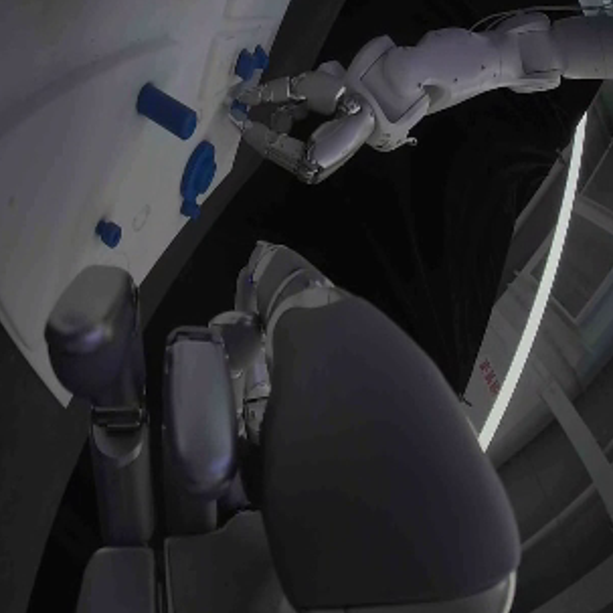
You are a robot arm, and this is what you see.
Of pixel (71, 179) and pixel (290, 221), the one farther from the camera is pixel (290, 221).
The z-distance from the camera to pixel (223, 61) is 8.5 inches.
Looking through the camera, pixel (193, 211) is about 12.3 inches away.
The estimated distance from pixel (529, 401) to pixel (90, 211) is 115.0 inches.
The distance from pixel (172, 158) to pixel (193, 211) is 3.1 inches.
